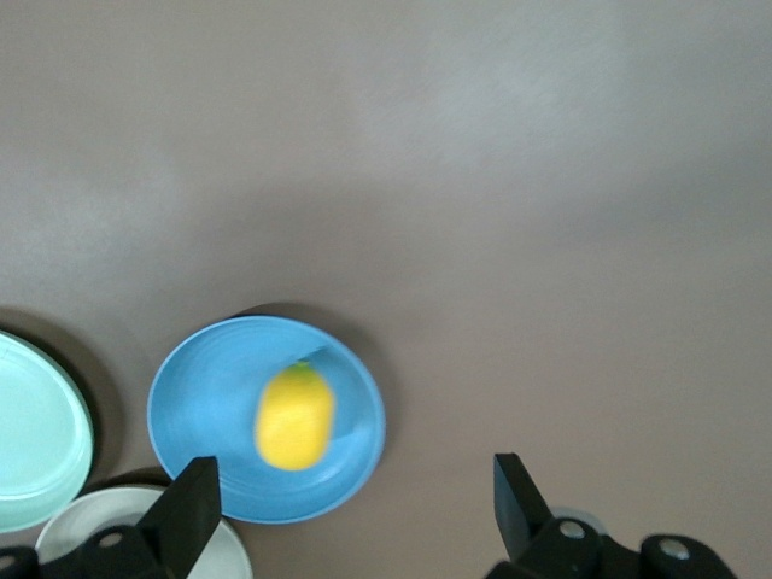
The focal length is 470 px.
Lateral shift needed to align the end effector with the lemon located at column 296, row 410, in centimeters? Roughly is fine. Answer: Probably 6 cm left.
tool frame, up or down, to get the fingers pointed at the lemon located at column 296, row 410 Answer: It's down.
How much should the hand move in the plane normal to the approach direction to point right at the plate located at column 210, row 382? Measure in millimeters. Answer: Move 142 mm left and 47 mm down.
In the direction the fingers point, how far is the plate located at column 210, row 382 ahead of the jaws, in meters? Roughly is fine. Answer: Still 0.24 m.
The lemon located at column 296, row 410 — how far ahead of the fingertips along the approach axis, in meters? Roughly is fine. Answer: Still 0.19 m.
